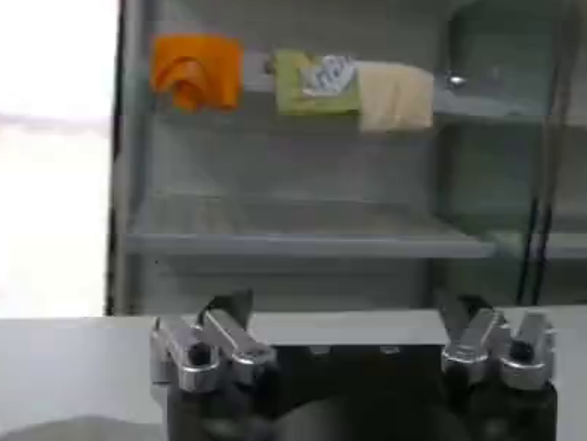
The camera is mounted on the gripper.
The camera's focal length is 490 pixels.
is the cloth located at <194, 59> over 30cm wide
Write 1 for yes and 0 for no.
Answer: 0
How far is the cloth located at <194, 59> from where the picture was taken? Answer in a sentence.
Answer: The cloth located at <194, 59> has a depth from the camera of 100.5cm.
